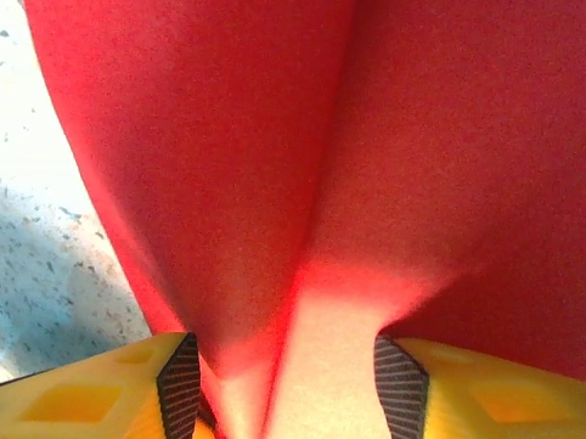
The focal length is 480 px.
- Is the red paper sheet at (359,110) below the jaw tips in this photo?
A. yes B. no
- B.
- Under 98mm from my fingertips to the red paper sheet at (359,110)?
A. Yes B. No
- A.
